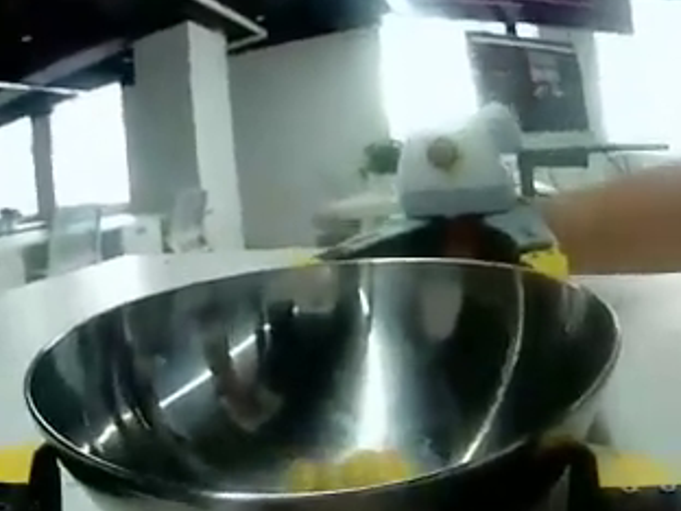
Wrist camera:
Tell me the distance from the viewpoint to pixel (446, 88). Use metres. 4.06 m.
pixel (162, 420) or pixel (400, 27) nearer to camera Pixel (162, 420).
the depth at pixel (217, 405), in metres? 0.21 m.
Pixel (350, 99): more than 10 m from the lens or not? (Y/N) N.
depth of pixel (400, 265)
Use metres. 0.24 m.
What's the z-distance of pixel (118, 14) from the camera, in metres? 3.49 m.
